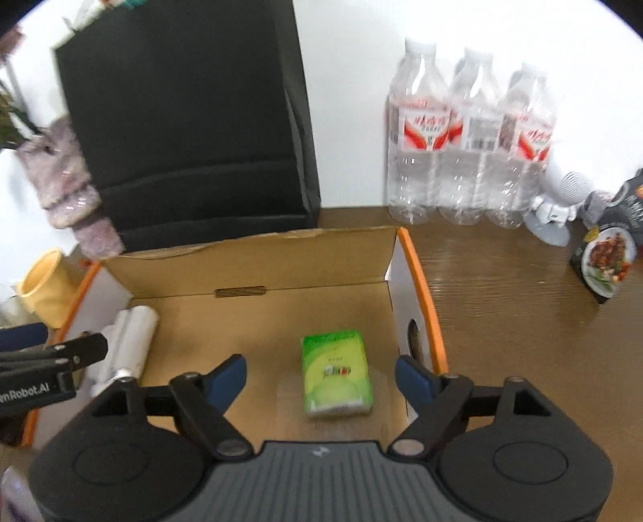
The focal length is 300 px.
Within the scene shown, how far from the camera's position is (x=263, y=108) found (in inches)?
7.96

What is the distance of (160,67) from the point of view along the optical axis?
17.0 centimetres

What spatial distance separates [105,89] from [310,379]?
324mm

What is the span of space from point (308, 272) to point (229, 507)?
251 mm

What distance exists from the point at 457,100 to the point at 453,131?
0.119ft

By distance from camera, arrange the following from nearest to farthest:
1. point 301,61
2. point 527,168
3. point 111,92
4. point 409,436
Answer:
point 409,436, point 111,92, point 301,61, point 527,168

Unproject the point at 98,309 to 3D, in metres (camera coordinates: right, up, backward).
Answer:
(-0.244, -0.023, -0.257)

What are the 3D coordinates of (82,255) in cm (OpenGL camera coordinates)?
(-41.3, 5.6, -38.8)

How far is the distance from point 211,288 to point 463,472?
295 millimetres

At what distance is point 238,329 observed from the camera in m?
0.278

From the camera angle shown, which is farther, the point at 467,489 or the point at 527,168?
the point at 527,168

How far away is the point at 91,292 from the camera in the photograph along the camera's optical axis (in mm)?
250

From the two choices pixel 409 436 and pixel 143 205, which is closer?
pixel 409 436

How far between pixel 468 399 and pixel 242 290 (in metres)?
0.256

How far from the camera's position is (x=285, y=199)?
27.0cm

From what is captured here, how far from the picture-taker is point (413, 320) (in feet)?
0.700

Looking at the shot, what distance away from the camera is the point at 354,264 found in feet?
0.913

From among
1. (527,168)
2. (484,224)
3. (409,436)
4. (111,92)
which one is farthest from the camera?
(484,224)

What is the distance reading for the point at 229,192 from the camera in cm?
27.0

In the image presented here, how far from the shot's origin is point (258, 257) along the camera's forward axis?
10.62 inches

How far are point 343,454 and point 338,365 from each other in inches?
6.52

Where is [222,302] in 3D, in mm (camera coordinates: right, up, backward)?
(-106, -15, -300)

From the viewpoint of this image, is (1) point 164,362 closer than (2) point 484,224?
Yes
